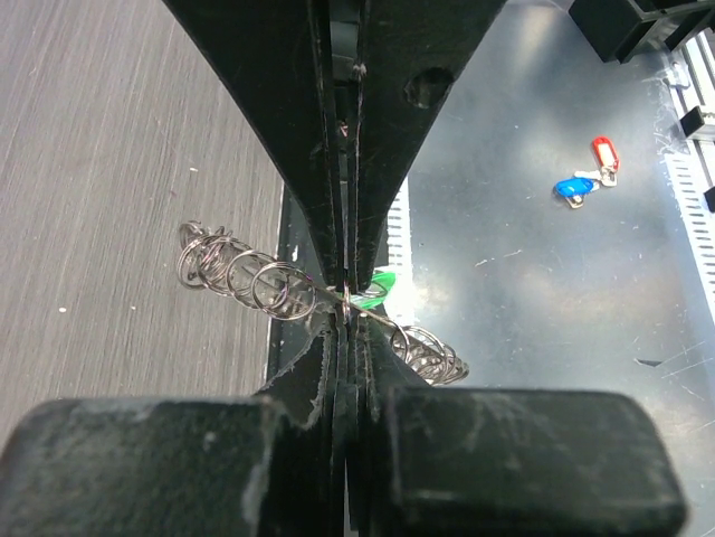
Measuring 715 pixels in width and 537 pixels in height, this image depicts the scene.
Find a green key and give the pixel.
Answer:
[384, 285]

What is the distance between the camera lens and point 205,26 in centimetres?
6.1

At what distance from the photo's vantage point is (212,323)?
408mm

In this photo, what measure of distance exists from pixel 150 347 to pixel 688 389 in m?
0.523

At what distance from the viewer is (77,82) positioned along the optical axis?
487mm

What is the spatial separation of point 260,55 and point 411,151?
0.117 ft

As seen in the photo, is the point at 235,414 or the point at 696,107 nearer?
the point at 235,414

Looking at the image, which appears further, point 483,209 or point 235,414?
point 483,209

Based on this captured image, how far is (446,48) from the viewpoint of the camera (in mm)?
67

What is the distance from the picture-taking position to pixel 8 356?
1.238 feet

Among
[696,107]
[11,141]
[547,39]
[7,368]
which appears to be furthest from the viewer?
[547,39]

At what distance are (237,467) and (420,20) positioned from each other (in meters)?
0.061

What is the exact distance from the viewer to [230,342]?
403mm

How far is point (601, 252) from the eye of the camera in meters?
0.483

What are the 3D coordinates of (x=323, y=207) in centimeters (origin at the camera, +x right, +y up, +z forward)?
(-0.8, 1.5, 10.5)

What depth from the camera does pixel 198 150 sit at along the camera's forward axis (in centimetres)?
47.3

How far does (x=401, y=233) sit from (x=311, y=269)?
103 millimetres

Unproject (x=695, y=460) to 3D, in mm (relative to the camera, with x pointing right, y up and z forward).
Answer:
(318, -178, 410)

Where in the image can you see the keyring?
(250, 279)
